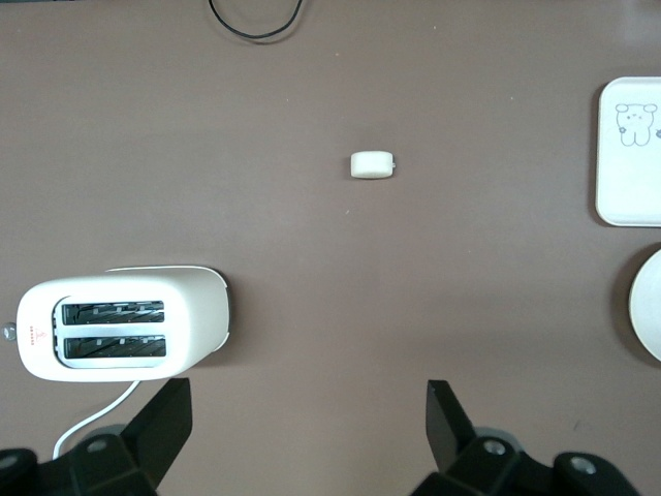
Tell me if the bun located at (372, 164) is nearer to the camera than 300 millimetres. No
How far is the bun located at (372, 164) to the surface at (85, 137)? 463 millimetres
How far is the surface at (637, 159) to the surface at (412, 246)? 361 millimetres
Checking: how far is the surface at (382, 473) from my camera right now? 624 millimetres
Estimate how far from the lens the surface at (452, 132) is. 614 millimetres
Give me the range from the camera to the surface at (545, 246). 610 millimetres
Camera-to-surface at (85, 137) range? 638 millimetres
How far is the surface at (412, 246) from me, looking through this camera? 618 millimetres
